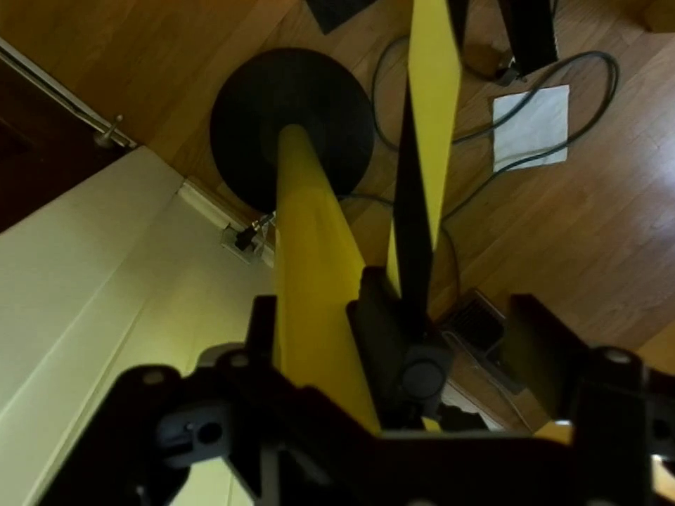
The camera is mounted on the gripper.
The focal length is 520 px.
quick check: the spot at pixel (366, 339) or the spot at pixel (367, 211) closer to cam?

spot at pixel (366, 339)

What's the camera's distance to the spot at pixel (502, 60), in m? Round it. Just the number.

1.10

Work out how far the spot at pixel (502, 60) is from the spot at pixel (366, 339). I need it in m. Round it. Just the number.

1.06

